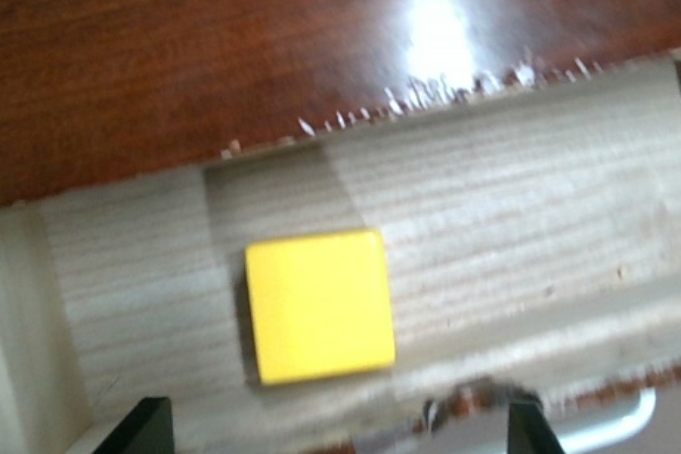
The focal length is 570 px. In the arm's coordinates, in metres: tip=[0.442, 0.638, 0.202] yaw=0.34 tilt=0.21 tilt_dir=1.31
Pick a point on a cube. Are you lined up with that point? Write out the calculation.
Cube: at (319, 305)
Where the gripper would land: (338, 376)
Gap right in the picture ≈ -0.006 m
Gap up in the picture ≈ 0.028 m
Picture right, in the arm's axes = (cos(yaw), sin(yaw)) = (cos(0.34), sin(0.34)) = (0.943, 0.333)
Picture up, in the arm's axes = (-sin(yaw), cos(yaw)) = (-0.333, 0.943)
Move = gap right × picture right + gap up × picture up = -0.006 × (0.943, 0.333) + 0.028 × (-0.333, 0.943) = (-0.015, 0.024) m
Target = tip + move = (0.442, 0.638) + (-0.015, 0.024) = (0.427, 0.662) m
Length of the move = √((-0.015)² + 0.024²) = 0.028 m
Lined up (within 0.02 m)? 0.028 ≥ 0.02, so no
